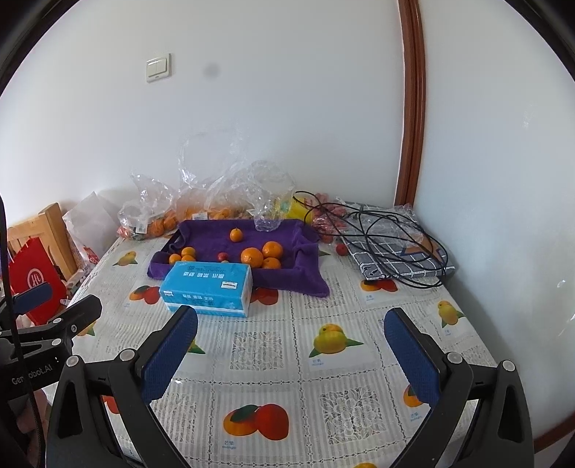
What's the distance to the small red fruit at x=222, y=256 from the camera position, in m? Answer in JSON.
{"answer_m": 0.477}

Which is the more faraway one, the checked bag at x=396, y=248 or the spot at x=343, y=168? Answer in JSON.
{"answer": "spot at x=343, y=168"}

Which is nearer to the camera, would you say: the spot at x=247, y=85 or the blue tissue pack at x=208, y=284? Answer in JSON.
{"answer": "blue tissue pack at x=208, y=284"}

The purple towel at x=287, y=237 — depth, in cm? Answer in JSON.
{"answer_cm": 56.8}

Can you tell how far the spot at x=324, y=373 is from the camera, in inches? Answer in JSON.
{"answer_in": 10.5}

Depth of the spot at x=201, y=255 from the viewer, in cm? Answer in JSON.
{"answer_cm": 50.8}

